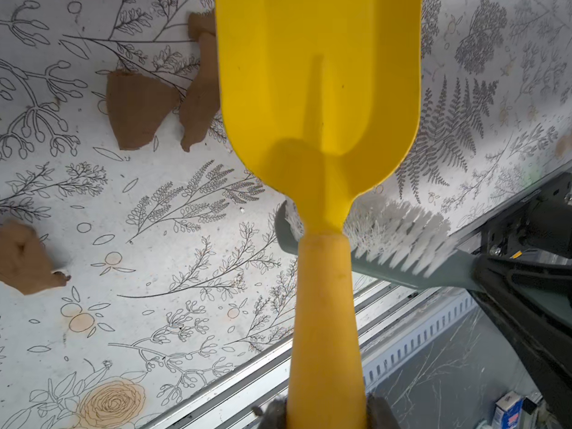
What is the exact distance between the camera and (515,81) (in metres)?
0.320

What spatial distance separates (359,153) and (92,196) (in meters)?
0.155

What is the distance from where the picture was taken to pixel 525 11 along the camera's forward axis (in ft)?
0.980

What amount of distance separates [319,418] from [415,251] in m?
0.077

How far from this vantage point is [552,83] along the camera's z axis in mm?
351

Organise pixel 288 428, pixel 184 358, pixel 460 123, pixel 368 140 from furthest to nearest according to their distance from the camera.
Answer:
pixel 460 123, pixel 184 358, pixel 368 140, pixel 288 428

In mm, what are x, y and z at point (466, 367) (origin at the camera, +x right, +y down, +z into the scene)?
(285, 227, 443)

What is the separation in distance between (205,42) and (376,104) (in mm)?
118

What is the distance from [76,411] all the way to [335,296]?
22.3cm

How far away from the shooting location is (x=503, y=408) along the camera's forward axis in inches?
20.88

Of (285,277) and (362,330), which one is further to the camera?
(362,330)

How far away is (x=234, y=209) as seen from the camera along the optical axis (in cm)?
22.5

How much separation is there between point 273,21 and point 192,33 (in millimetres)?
93

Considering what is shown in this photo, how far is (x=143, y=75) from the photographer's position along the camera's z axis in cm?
18.6

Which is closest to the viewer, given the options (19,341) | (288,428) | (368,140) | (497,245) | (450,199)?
(288,428)

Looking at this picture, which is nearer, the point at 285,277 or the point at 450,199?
the point at 285,277

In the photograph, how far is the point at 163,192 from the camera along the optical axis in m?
0.204

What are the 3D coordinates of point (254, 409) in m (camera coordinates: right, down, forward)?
(-0.028, 0.168, 0.278)

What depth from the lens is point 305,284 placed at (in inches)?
3.56

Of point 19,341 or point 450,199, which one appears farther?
point 450,199

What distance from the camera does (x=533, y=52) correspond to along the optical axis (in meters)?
0.321

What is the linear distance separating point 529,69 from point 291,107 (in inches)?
14.21

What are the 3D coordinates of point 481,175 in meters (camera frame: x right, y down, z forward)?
(0.227, -0.042, 0.336)
